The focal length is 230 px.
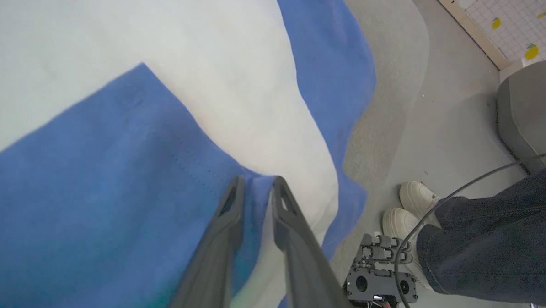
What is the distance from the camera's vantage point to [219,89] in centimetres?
14.4

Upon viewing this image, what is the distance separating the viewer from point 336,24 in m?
0.212

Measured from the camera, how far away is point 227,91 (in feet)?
0.479

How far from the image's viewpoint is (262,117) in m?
0.150

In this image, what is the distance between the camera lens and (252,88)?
153 millimetres

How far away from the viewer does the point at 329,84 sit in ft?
0.606

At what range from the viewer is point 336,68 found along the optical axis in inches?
7.68
